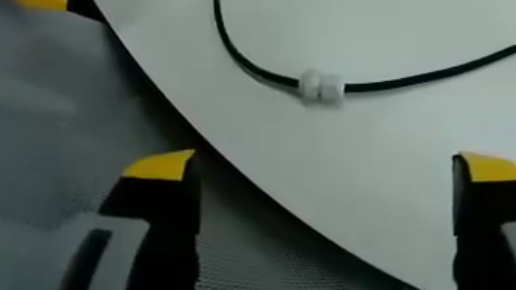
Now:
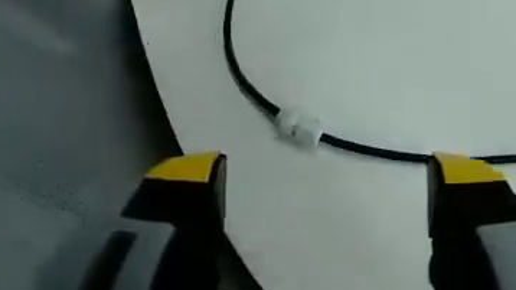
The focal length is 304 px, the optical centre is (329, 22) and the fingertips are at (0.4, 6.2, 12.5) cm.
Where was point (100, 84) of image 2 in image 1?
[124, 127]
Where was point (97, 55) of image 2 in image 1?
[112, 106]
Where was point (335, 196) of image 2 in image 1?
[372, 137]
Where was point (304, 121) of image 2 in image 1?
[326, 80]
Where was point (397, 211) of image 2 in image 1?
[439, 127]
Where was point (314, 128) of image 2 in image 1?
[336, 82]
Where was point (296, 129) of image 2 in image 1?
[320, 89]
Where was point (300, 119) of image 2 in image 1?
[321, 79]
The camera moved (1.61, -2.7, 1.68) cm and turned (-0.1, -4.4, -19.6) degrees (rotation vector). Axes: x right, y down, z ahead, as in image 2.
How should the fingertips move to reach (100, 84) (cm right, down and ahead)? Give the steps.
Match in image 1: (124, 127)
Lens distortion: too large to triangulate
Depth by eye ≈ 20.4 cm
Right of the camera ≈ -19.9 cm
Down from the camera ≈ 5.3 cm
Offset = (right, down, depth) - fingertips = (-19.9, 5.3, 20.4) - (0.4, 6.2, 12.5) = (-20.3, -0.9, 7.9) cm
If I closed now, would that point be between the fingertips? no
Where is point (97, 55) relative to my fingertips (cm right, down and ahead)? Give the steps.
Match in image 1: (112, 106)
Lens distortion: too large to triangulate
Depth by eye ≈ 21.9 cm
Right of the camera ≈ -21.5 cm
Down from the camera ≈ 3.0 cm
Offset = (right, down, depth) - fingertips = (-21.5, 3.0, 21.9) - (0.4, 6.2, 12.5) = (-21.9, -3.2, 9.4) cm
If I closed now, would that point be between the fingertips? no
